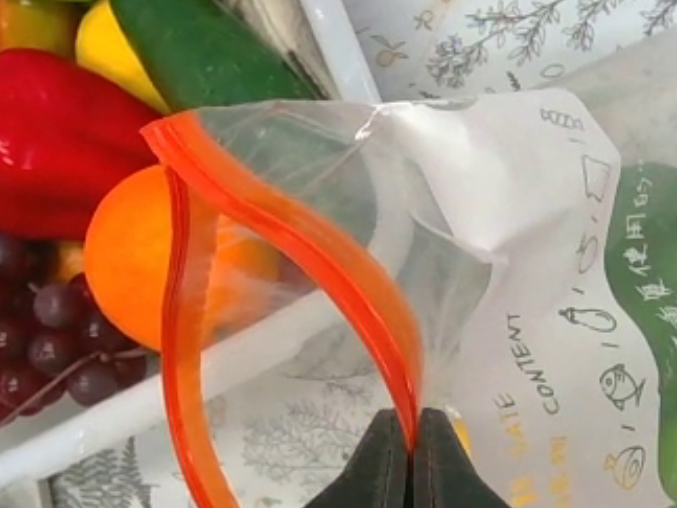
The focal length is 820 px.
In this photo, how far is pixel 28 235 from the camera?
14.84 inches

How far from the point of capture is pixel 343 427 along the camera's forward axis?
39.9 cm

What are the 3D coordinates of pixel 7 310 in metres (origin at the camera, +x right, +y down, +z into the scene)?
(-0.143, 0.025, 0.370)

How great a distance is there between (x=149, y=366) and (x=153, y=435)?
8.2 cm

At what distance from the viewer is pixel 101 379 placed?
1.191 ft

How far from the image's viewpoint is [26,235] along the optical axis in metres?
0.377

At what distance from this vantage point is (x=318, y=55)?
1.070 feet

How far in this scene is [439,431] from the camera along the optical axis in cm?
12.5

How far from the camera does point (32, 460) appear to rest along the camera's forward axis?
0.347 meters

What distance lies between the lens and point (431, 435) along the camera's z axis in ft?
0.405

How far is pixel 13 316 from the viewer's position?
1.211 feet

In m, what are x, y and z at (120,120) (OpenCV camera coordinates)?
(-0.091, -0.055, 0.361)

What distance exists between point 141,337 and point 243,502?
13.4cm

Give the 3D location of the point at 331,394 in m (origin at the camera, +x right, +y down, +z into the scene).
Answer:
(-0.003, 0.069, 0.403)
